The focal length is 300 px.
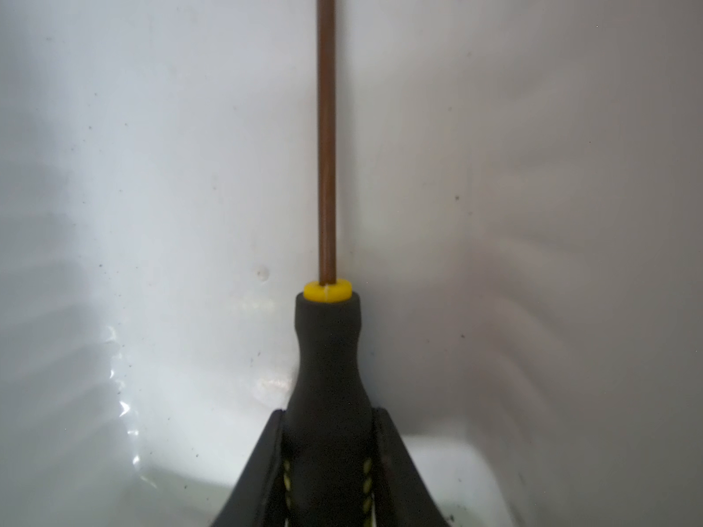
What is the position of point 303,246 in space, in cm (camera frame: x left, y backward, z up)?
(1.5, -9.3, 0.5)

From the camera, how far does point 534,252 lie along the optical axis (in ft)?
0.278

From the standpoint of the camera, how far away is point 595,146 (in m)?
0.077

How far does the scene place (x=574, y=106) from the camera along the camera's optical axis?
0.246ft

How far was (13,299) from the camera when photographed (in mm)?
84

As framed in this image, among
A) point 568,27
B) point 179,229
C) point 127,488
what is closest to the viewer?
point 568,27

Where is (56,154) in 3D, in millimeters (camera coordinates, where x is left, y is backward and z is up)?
(96, -90, 33)

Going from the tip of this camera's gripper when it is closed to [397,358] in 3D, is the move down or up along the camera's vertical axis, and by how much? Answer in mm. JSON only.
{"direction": "up", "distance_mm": 19}

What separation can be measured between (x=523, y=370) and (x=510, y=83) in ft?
0.249

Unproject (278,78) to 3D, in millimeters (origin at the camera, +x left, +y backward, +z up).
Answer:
(21, -82, 49)

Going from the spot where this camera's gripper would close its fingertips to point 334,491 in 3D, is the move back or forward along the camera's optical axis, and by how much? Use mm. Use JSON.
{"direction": "back", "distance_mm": 18}

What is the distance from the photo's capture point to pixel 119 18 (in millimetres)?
81

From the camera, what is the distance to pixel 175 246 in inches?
3.77

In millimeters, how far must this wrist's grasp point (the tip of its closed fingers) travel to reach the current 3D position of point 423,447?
33

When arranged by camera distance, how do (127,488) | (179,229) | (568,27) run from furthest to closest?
(127,488)
(179,229)
(568,27)

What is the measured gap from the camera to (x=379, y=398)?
4.06 inches

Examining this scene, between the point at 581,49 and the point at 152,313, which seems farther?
the point at 152,313

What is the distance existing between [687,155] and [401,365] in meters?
0.089

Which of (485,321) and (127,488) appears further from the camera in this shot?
(127,488)

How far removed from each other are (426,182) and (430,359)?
2.05 inches

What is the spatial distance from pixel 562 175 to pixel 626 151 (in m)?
0.015

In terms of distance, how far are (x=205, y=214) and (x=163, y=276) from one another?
0.027 metres

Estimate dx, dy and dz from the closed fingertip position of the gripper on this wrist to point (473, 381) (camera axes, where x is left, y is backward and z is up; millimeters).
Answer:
(-44, -1, 13)

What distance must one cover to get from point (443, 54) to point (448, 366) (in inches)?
3.31

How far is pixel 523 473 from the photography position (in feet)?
0.330

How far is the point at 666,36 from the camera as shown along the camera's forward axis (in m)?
0.070

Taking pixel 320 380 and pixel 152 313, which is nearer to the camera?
pixel 320 380
